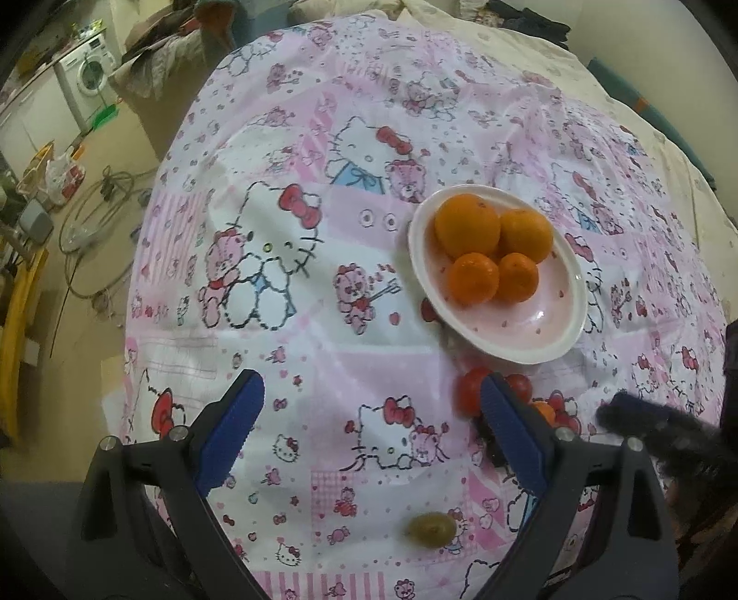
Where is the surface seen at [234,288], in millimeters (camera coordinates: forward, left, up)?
(190, 99, 6)

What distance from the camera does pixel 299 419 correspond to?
0.166 metres

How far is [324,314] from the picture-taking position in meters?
0.205

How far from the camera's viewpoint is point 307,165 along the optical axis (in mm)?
250

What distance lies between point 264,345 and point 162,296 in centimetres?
13.0

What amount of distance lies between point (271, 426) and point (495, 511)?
0.178 m

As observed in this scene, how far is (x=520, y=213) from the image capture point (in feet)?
0.794

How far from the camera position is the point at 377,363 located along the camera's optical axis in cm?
19.6

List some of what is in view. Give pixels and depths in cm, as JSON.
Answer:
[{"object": "green grape", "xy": [431, 530], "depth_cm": 13.2}]

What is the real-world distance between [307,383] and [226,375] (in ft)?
0.182

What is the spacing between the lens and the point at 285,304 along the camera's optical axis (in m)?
0.199

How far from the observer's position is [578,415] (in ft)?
0.645

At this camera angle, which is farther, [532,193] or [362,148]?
[532,193]

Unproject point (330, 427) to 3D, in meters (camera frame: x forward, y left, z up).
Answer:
(0.168, 0.026, -0.085)

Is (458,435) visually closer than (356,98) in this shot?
Yes

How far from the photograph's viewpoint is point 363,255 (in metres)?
0.226

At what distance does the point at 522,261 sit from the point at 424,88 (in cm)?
31.4

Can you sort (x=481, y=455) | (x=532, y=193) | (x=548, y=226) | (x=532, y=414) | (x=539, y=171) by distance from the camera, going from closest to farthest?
(x=532, y=414)
(x=481, y=455)
(x=548, y=226)
(x=532, y=193)
(x=539, y=171)
